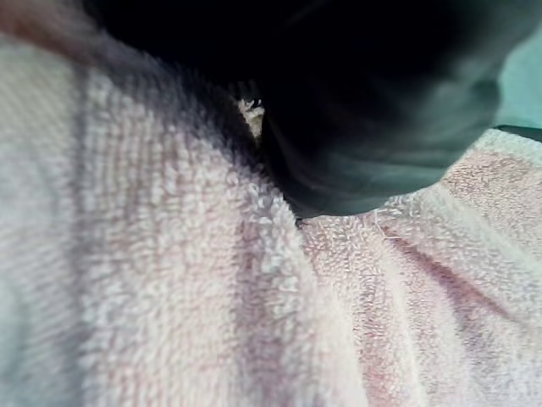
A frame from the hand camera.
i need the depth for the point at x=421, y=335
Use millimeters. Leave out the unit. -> 89
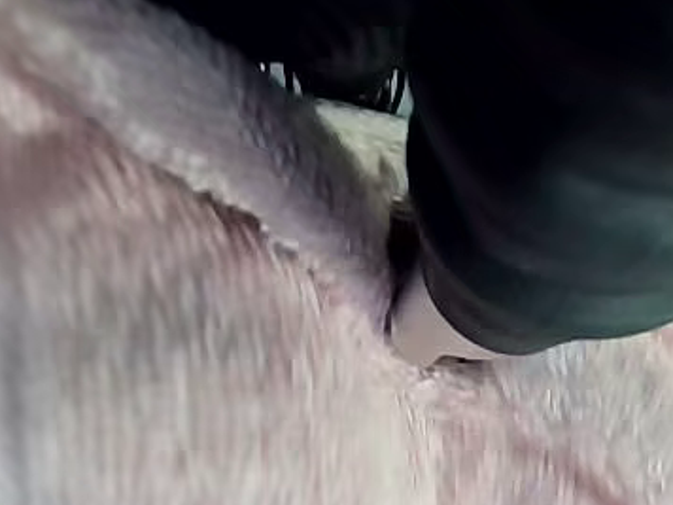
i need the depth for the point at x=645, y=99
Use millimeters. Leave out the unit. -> 48
